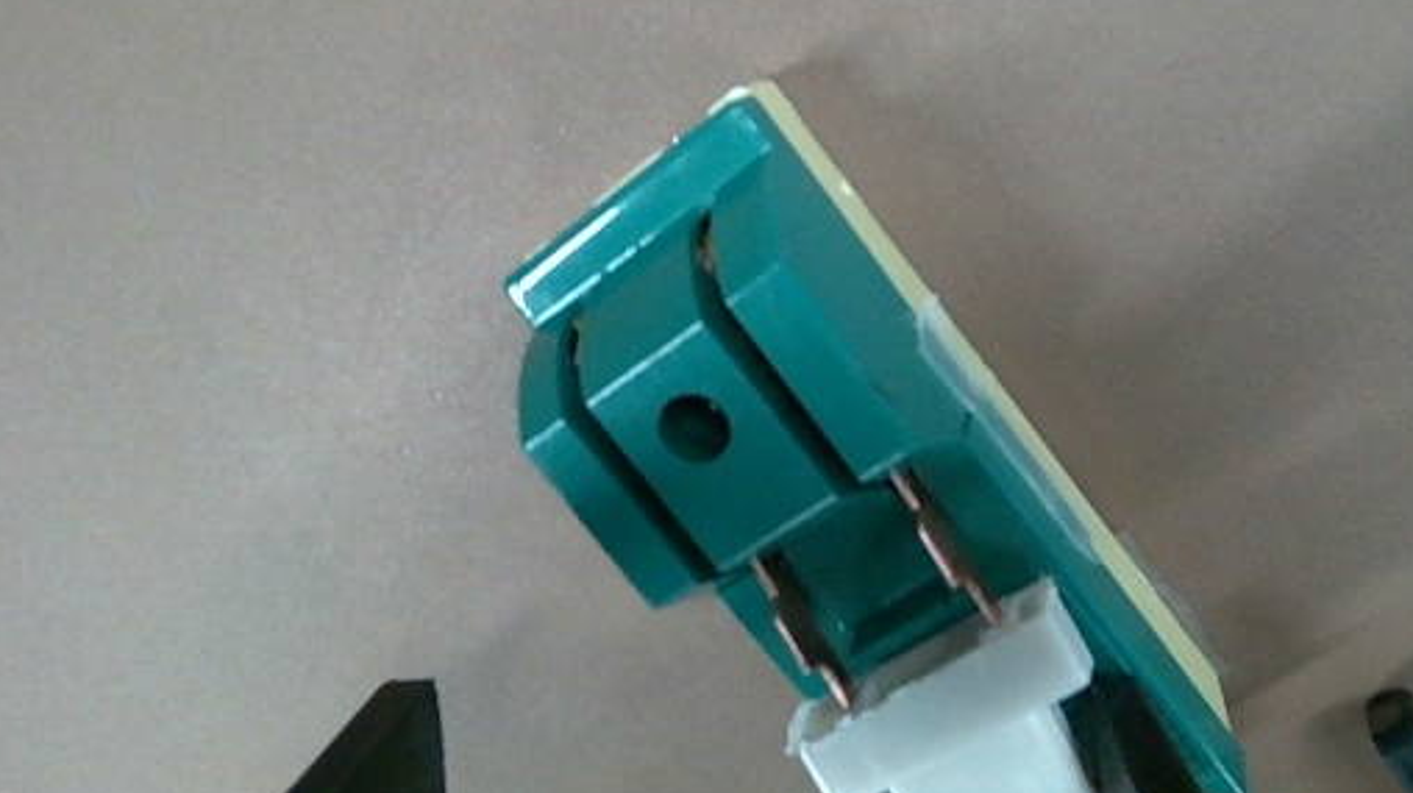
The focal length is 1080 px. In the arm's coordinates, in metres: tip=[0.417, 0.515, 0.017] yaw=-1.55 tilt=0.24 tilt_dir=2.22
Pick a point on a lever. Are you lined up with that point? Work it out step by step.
Lever: at (969, 758)
Going straight down, the gripper lands at: (786, 628)
Gap right in the image ≈ 0.033 m
Gap up in the image ≈ 0.012 m (measured in the arm's xy plane; from this camera angle, the point appears below the landing spot)
Image right, in the arm's axes = (cos(yaw), sin(yaw)) = (cos(-1.55), sin(-1.55)) = (0.021, -1.000)
Image up, in the arm's axes = (-sin(yaw), cos(yaw)) = (1.000, 0.021)
Move = gap right × image right + gap up × image up = 0.033 × (0.021, -1.000) + 0.012 × (1.000, 0.021) = (0.013, -0.033) m
Target = tip + move = (0.417, 0.515) + (0.013, -0.033) = (0.430, 0.482) m
Distance to move = √(0.013² + (-0.033)²) = 0.035 m
Lined up (within 0.02 m)? 0.035 ≥ 0.02, so no
